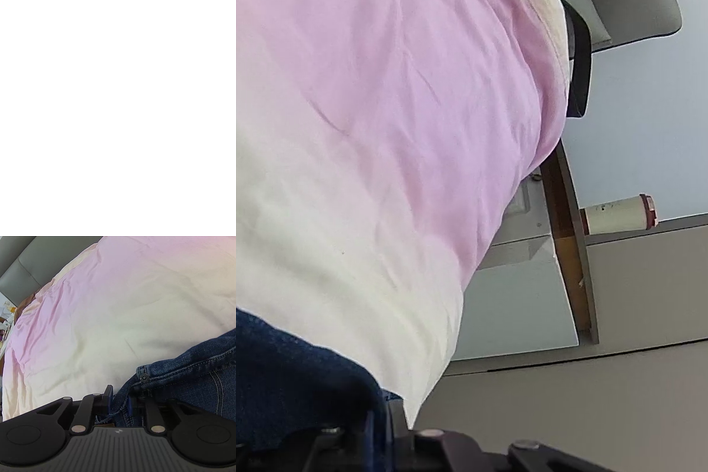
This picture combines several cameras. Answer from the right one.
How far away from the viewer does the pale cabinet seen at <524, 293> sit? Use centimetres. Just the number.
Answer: 100.9
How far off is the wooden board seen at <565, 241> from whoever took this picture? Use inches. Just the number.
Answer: 35.3
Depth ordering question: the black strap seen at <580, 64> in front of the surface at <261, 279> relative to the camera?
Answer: Nope
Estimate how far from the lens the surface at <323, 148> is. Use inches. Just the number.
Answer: 9.8
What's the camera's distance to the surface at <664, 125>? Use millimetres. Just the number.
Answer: 1127
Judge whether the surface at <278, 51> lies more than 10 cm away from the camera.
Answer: Yep
